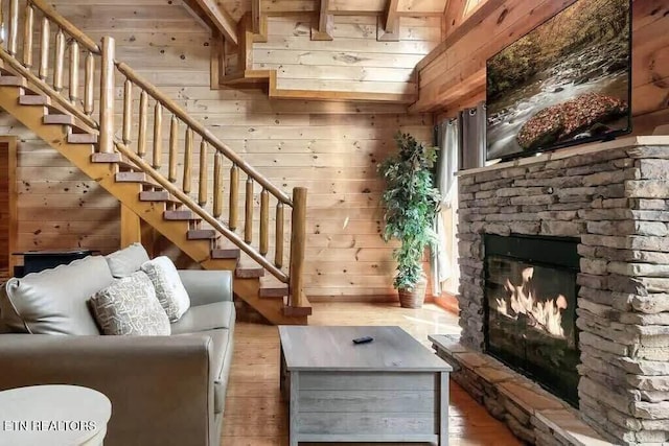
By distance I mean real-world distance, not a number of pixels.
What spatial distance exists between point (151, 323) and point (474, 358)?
185 cm

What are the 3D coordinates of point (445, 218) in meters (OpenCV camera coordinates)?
(1.27, -0.05, 5.39)

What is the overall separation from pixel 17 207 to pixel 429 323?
460cm

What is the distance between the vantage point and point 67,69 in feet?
17.2

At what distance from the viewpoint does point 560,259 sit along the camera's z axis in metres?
2.23

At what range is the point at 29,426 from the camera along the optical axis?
1.19 meters

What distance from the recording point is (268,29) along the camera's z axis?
198 inches

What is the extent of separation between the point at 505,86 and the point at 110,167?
3.24m

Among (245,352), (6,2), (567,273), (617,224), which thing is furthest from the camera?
(6,2)

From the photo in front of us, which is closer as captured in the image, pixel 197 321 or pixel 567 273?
pixel 567 273

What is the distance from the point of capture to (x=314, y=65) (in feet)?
16.7

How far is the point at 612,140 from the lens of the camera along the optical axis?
1.87 meters

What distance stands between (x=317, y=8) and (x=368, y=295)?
3216 millimetres

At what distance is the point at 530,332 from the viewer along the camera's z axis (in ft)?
8.24

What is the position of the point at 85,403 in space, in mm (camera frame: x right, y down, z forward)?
(-692, 502, 1312)

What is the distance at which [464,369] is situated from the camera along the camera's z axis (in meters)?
2.83

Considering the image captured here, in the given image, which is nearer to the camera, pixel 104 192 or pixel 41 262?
pixel 41 262

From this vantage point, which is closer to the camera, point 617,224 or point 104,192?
point 617,224

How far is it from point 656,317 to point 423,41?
423 cm

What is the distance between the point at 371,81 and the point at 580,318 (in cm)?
372

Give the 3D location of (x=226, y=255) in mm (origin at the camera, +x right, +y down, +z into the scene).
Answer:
(-986, 295, 4305)

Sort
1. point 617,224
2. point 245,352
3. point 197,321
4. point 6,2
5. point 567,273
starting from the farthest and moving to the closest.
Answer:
point 6,2, point 245,352, point 197,321, point 567,273, point 617,224

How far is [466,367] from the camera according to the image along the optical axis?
2775mm
